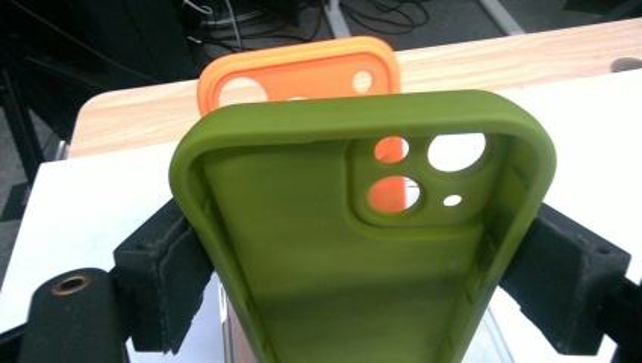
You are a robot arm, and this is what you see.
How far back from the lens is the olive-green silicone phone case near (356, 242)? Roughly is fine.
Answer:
Approx. 8 cm.
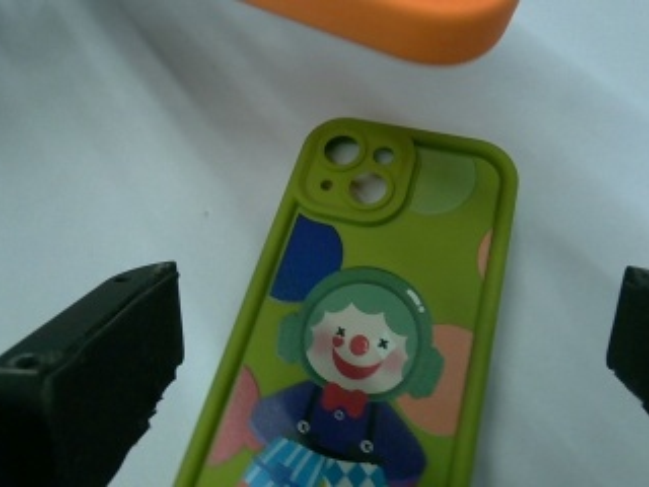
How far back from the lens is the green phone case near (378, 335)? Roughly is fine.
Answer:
Approx. 13 cm.
